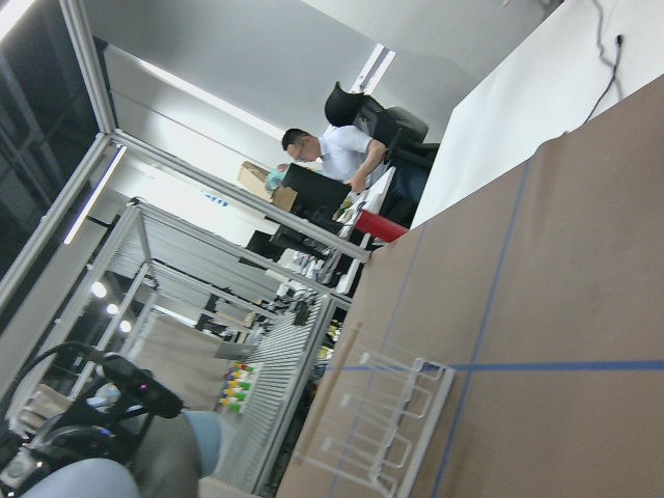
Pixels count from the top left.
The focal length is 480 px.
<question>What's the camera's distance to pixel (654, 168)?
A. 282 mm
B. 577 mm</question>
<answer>B</answer>
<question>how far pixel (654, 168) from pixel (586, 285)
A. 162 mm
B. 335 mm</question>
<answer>A</answer>
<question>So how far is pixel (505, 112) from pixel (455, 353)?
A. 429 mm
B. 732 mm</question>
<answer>B</answer>
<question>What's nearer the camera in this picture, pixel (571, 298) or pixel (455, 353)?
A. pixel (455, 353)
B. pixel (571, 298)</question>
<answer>B</answer>
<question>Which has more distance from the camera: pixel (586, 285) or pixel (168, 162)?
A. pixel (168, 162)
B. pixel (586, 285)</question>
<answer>A</answer>
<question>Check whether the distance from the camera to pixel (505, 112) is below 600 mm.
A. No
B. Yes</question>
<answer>A</answer>
